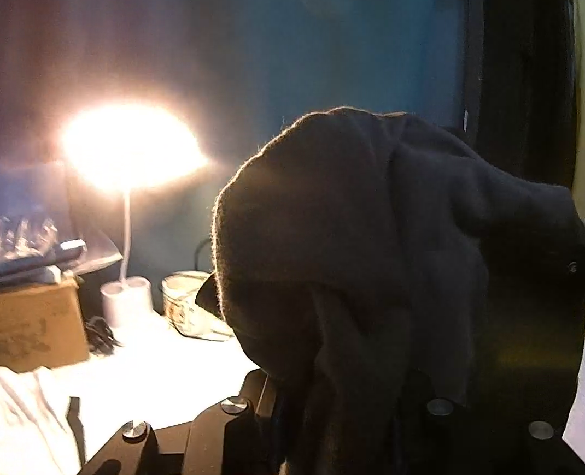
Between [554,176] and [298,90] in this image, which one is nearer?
[298,90]

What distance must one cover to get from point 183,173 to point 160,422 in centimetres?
33.8

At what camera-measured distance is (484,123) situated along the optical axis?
2.453 ft

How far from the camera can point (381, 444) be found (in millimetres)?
72

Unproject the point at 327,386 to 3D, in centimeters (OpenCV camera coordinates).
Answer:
(0.8, 3.7, 7.8)

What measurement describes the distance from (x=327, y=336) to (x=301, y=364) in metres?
0.015

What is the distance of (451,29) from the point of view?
2.170ft

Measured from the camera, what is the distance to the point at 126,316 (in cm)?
47.6

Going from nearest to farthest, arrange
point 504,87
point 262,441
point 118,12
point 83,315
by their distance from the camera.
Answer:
1. point 262,441
2. point 118,12
3. point 83,315
4. point 504,87

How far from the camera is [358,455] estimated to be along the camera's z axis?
7.1 centimetres

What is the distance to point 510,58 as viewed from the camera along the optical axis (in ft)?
2.316

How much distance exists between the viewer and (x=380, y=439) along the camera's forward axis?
0.072 meters

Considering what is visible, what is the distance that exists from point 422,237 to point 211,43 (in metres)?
0.465

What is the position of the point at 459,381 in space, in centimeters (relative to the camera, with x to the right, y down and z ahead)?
(5.1, 4.5, 8.8)

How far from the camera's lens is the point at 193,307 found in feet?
1.601

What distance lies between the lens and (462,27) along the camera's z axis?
2.180 ft

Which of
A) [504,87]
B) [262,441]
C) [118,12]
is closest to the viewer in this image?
[262,441]

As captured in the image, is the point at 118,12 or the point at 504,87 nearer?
the point at 118,12

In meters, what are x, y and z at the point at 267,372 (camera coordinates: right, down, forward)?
(-0.008, 0.038, 0.090)

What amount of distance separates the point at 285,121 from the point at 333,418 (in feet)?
1.541

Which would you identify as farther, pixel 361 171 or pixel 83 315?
pixel 83 315

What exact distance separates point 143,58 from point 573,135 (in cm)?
108.7
